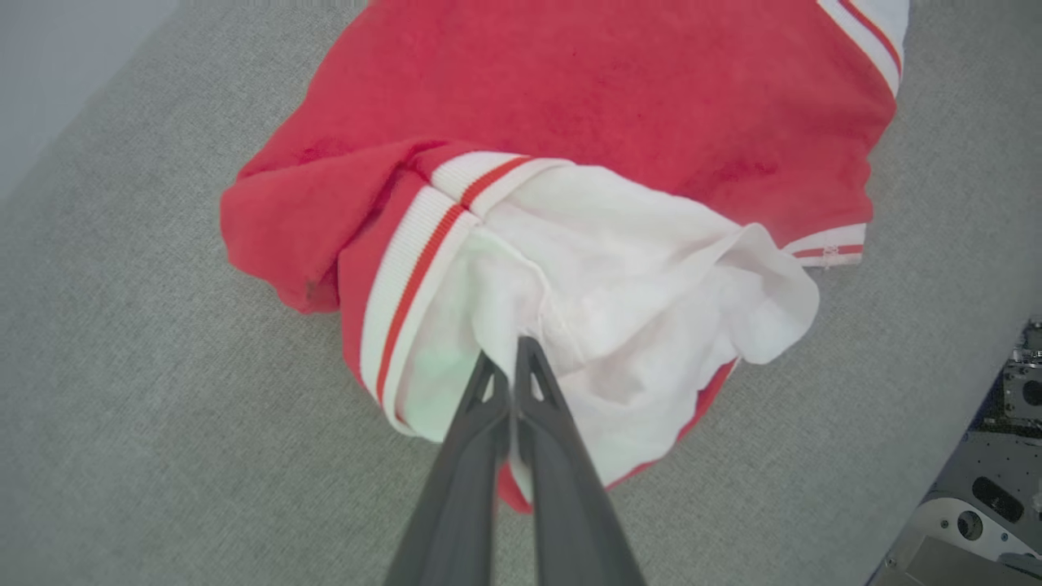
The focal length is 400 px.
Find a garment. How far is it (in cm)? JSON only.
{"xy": [562, 172], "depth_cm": 10.8}
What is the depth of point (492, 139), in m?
0.148
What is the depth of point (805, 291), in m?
0.124
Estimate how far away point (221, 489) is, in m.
0.164
